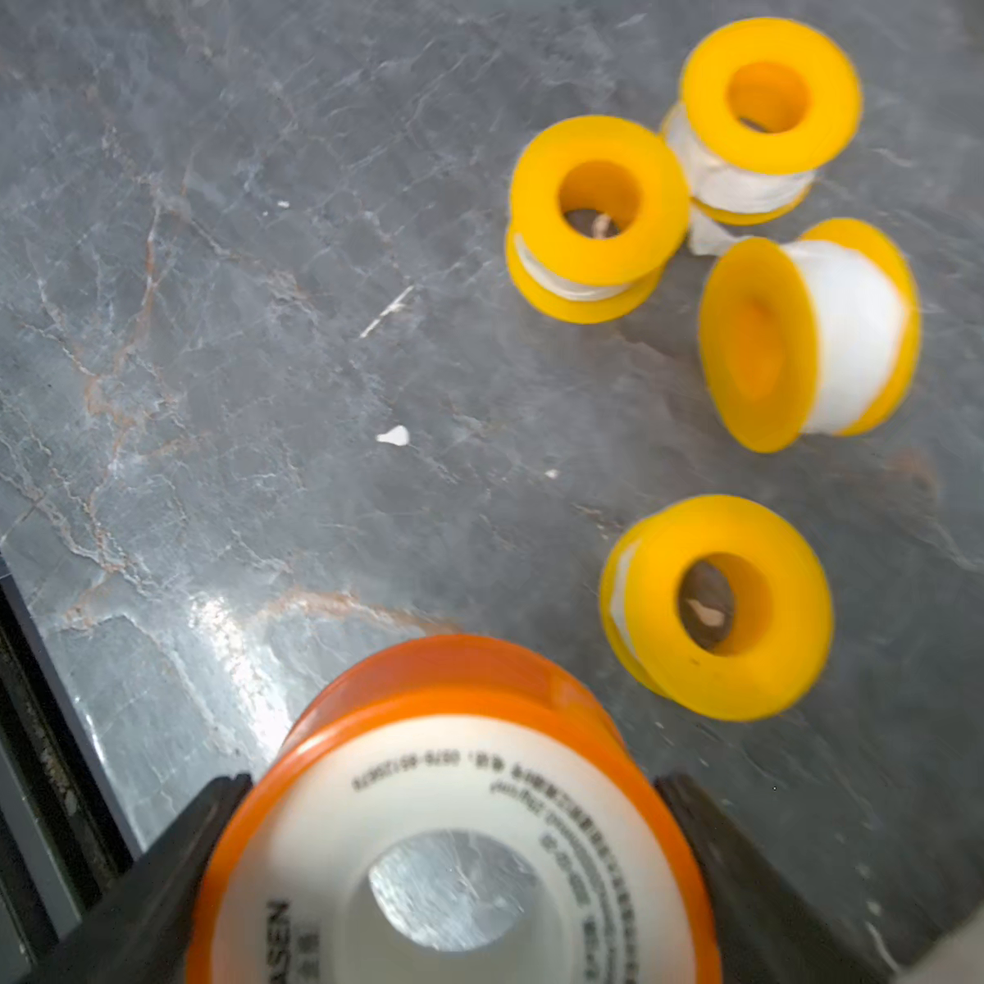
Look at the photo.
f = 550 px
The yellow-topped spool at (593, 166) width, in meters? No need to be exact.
Just about 0.06 meters.
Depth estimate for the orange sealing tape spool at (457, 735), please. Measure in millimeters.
68 millimeters from the camera.
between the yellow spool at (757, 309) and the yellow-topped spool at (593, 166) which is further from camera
The yellow-topped spool lies farther out.
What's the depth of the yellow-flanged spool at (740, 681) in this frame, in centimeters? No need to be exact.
Roughly 15 centimeters from the viewpoint.
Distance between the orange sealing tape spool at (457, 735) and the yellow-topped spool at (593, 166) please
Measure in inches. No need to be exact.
I get 7 inches.
